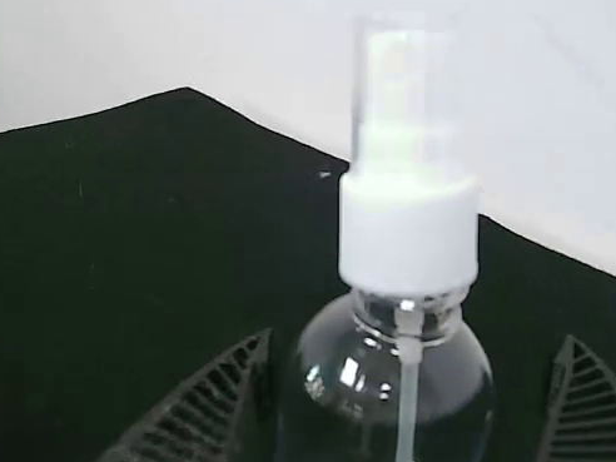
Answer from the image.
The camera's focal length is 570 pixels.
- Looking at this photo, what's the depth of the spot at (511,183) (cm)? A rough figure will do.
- 36 centimetres
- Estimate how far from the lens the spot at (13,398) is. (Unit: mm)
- 219 millimetres
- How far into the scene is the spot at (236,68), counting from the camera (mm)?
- 465 millimetres
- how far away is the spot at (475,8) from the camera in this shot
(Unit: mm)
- 334 millimetres
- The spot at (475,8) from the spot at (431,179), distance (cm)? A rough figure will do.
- 29 centimetres
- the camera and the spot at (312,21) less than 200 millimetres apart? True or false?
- false
